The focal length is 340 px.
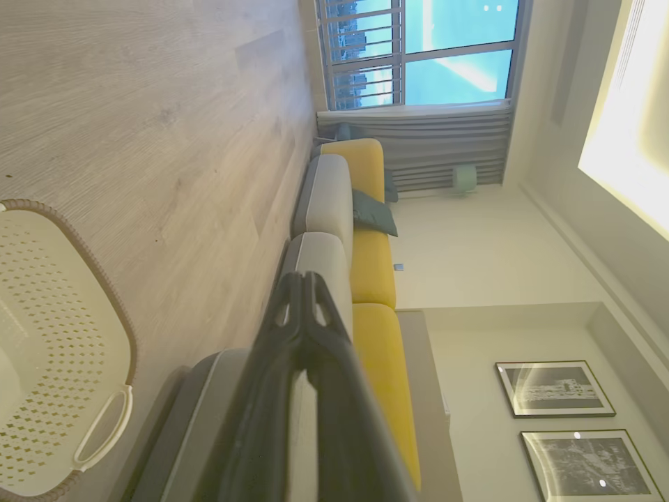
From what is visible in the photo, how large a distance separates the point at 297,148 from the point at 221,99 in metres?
1.490

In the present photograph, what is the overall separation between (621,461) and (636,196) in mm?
1986

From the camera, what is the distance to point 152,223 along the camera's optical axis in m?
0.794

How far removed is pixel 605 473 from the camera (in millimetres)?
2264

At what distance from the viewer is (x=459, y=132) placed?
3.975 metres

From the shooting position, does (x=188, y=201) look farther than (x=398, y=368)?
No

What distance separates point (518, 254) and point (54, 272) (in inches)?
141.38

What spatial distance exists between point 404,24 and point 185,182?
377.0 centimetres

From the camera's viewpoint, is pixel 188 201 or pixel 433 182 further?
pixel 433 182

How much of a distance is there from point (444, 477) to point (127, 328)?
188.0 cm

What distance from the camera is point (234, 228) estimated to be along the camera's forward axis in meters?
1.303

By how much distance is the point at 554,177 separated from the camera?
149.26 inches

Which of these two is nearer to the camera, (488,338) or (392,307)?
(392,307)

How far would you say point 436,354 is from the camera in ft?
9.670

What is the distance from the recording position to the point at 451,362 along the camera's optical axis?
2895mm

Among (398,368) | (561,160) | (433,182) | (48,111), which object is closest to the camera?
(48,111)

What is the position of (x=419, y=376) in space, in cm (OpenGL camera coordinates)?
(55.4, -82.7, -230.1)

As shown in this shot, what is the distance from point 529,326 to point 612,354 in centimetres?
59.7

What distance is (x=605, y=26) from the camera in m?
2.972

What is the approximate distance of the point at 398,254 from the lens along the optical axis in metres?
3.470

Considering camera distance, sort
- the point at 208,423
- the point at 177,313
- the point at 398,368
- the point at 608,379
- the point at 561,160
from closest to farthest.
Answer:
the point at 208,423
the point at 177,313
the point at 398,368
the point at 608,379
the point at 561,160

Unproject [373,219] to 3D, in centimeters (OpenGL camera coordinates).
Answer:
(34.6, 28.8, -311.5)

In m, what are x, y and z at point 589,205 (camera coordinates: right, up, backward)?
(2.409, 0.434, -3.314)
